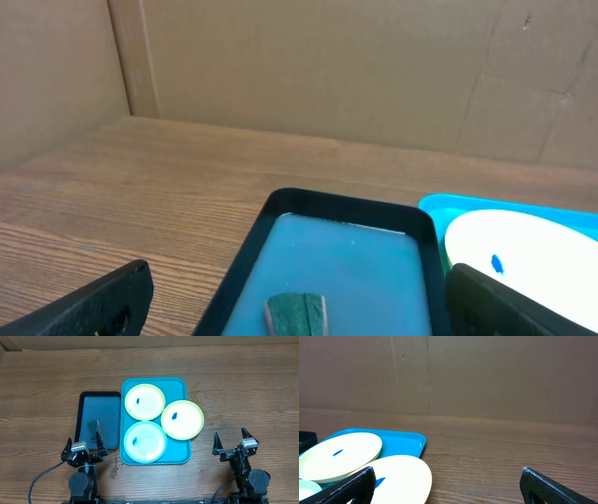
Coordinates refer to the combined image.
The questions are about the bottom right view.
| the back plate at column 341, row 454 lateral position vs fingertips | Left 28.3cm. |
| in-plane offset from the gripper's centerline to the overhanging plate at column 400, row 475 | Left 10.0cm / down 16.9cm. |
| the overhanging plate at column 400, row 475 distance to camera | 31.9cm. |
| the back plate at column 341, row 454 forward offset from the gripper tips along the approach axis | 25.0cm. |
